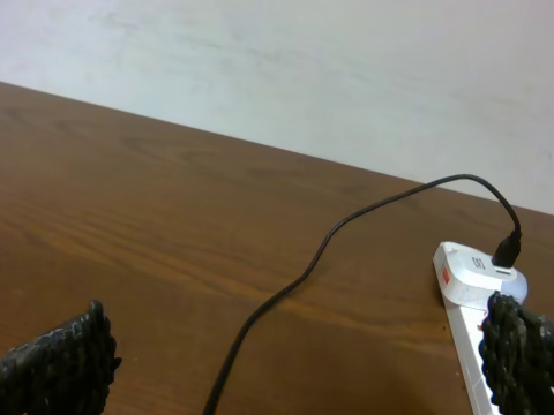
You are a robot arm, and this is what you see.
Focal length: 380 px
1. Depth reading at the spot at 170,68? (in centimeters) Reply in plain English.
I'd estimate 60.2 cm.
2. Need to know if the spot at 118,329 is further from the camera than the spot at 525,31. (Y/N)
N
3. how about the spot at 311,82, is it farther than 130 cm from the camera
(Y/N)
N
